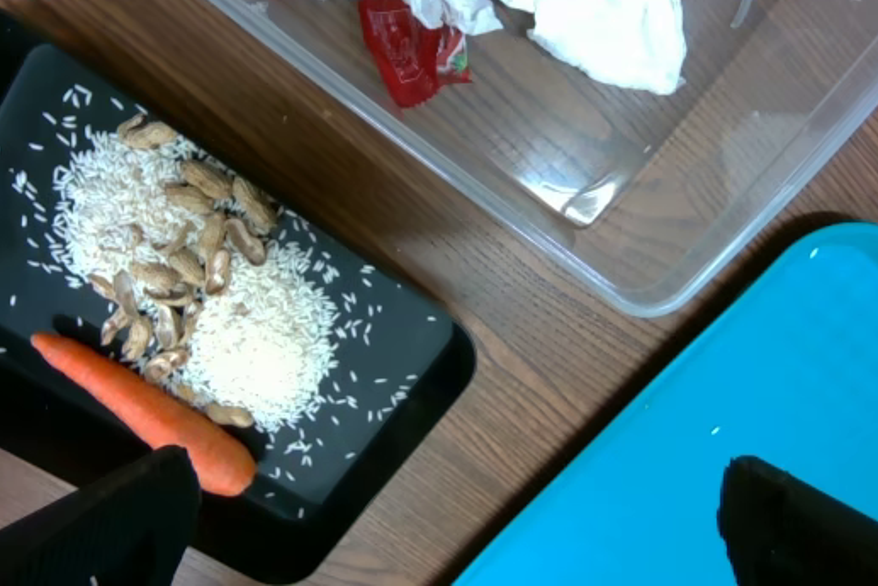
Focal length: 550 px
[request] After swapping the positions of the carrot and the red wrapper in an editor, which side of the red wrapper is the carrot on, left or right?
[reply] Right
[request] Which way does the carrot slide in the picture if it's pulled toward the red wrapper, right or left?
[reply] Right
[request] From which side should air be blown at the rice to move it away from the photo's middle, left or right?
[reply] Right
